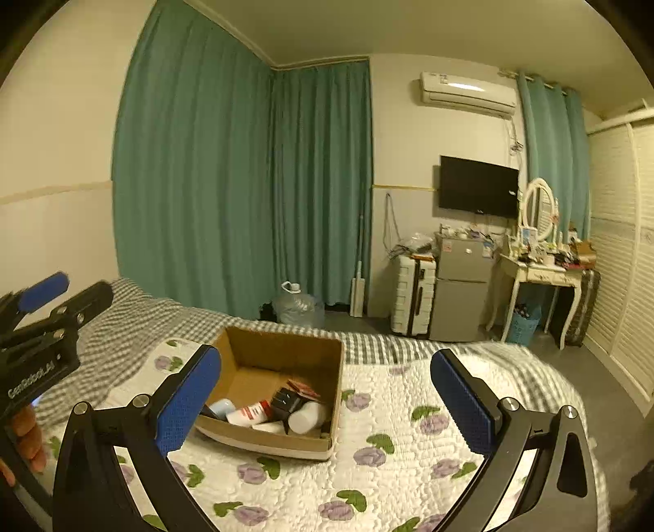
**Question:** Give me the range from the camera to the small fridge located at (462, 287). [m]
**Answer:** 1.62

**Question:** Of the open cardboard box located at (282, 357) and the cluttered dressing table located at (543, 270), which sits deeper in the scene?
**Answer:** cluttered dressing table

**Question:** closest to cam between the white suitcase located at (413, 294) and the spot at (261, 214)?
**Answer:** white suitcase located at (413, 294)

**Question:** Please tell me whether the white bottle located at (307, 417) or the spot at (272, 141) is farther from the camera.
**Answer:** spot at (272, 141)

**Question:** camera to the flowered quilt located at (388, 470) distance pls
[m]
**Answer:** 0.28

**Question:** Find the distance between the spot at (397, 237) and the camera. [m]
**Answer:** 2.04

